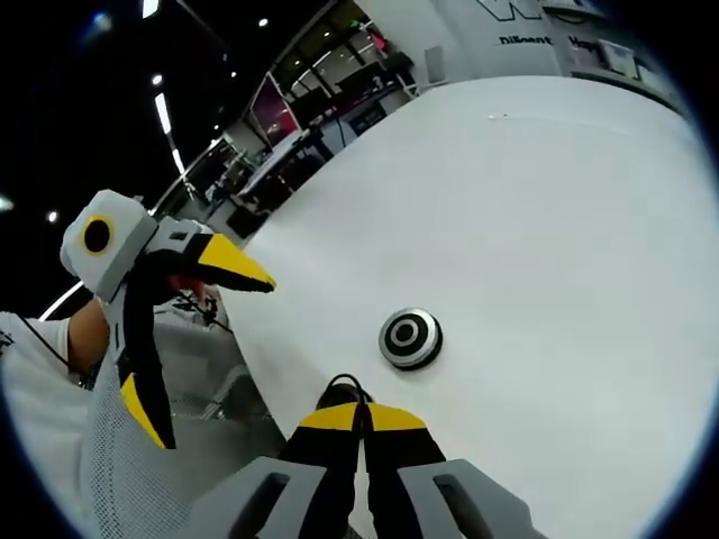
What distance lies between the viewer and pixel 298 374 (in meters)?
0.207

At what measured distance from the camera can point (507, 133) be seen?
26.7 cm

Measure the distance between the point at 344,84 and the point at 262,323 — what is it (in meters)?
3.004

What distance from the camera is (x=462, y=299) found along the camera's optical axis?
0.548 ft

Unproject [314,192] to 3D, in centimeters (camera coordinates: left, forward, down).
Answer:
(11.0, 50.4, -21.1)

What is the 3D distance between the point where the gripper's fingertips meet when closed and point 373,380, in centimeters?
4.2

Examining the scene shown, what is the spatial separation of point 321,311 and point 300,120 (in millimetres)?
590

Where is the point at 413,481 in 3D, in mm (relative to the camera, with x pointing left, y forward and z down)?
(-14, 46, 52)

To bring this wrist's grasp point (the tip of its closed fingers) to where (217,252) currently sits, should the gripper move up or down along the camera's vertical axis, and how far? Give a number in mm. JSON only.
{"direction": "up", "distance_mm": 78}

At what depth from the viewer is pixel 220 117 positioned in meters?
3.199

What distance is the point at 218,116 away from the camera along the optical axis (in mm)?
3153

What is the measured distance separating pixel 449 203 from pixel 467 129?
23.4 cm

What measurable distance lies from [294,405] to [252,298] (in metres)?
0.220

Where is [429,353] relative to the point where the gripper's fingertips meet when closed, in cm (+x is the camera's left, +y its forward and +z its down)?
(-3.8, 1.5, -1.9)

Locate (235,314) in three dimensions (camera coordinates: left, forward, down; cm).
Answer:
(21.2, 35.6, 5.0)

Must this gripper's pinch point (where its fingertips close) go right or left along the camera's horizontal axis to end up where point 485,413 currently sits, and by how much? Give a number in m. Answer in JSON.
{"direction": "right", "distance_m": 0.069}

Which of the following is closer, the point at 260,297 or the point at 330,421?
the point at 330,421

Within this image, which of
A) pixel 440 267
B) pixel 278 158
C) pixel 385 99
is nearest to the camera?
pixel 440 267

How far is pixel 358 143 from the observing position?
0.609 meters

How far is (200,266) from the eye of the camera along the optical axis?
0.331 feet

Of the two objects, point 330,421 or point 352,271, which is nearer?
point 330,421

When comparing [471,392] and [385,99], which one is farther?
[385,99]

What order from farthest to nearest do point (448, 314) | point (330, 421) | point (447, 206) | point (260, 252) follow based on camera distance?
1. point (260, 252)
2. point (447, 206)
3. point (448, 314)
4. point (330, 421)

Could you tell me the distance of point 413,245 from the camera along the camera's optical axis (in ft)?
0.749

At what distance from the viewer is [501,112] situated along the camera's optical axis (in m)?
0.321

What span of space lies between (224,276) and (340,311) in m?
0.136

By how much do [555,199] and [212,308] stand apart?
0.830 m
